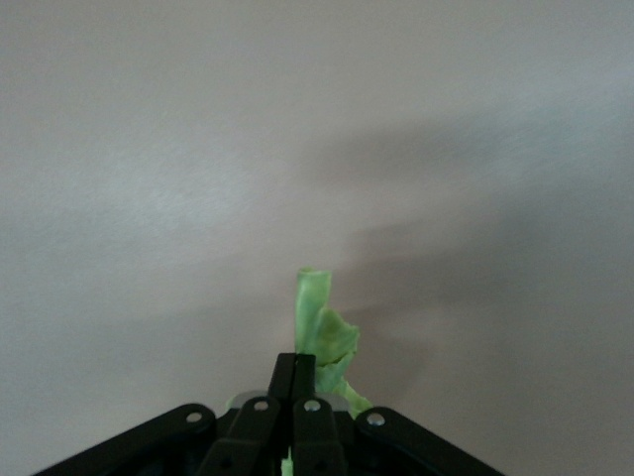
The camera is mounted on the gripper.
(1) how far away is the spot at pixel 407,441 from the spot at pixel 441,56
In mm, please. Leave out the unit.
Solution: 221
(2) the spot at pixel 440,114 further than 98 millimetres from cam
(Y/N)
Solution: Y
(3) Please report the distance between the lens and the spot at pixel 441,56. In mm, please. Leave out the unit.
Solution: 235
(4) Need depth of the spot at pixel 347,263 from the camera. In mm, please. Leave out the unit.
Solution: 258
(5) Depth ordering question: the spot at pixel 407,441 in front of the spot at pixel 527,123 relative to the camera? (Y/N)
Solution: Y
